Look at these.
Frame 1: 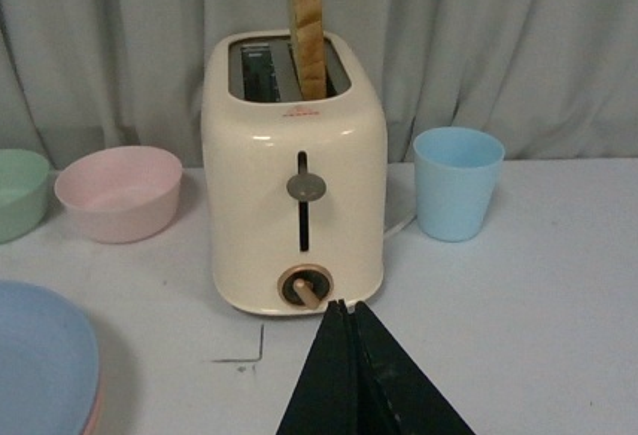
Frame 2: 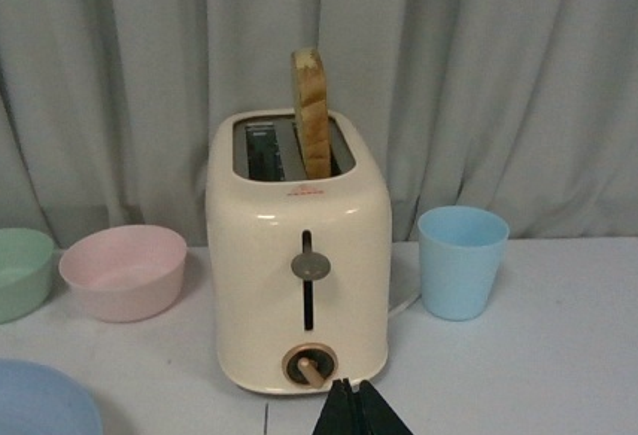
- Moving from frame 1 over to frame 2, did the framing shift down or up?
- Up.
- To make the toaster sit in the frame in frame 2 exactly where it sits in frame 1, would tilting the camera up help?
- No.
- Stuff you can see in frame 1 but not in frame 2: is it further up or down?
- Down.
